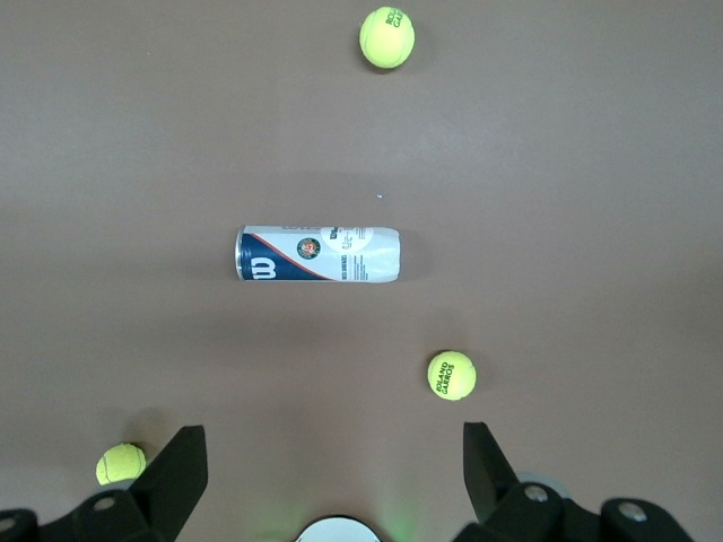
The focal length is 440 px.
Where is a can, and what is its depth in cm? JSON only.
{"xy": [272, 253], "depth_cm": 55.9}
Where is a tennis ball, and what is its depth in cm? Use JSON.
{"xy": [388, 31], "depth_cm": 52.1}
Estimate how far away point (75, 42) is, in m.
0.584
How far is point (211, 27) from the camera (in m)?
0.579
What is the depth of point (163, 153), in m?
0.610
